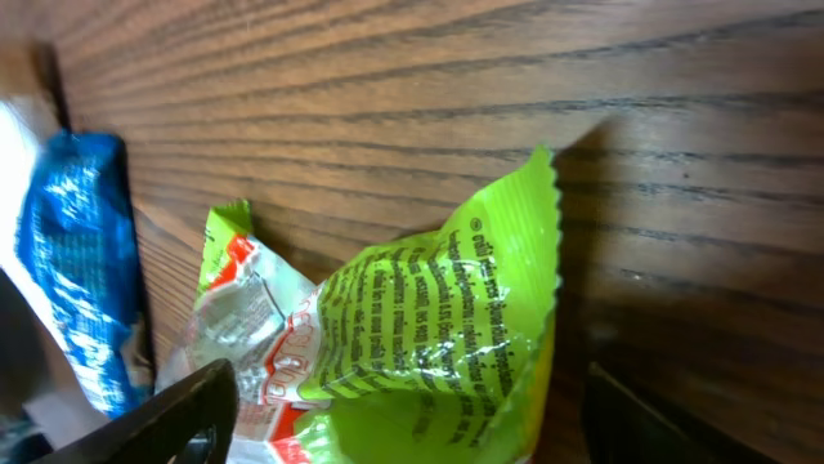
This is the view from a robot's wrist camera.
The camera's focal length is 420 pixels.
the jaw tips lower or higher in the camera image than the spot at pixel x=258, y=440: Higher.
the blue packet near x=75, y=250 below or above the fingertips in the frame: Above.
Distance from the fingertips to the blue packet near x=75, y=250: 20.9 centimeters.
